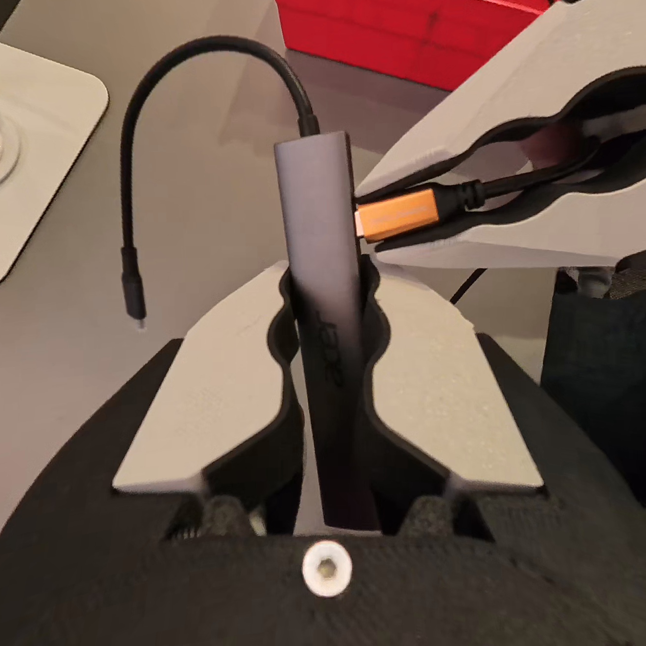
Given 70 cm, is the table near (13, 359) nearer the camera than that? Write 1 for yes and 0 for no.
1
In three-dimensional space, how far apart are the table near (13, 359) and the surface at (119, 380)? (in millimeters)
Around 85 mm.
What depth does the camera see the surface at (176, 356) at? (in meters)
Around 0.088 m.
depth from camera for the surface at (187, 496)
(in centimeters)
Around 6.4 cm.
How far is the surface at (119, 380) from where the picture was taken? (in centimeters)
Around 31.9 cm.
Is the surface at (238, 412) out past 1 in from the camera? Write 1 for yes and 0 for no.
1
